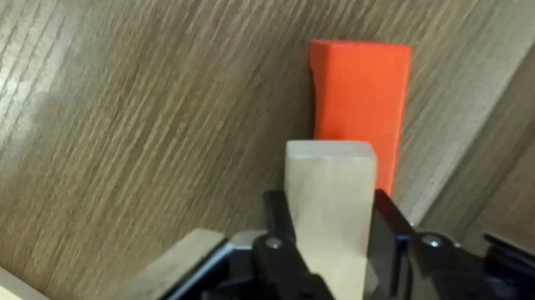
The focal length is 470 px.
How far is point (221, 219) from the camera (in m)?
0.205
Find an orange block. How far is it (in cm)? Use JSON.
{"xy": [362, 91], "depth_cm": 16.3}
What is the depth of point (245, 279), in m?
0.119
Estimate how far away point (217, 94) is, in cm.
19.0
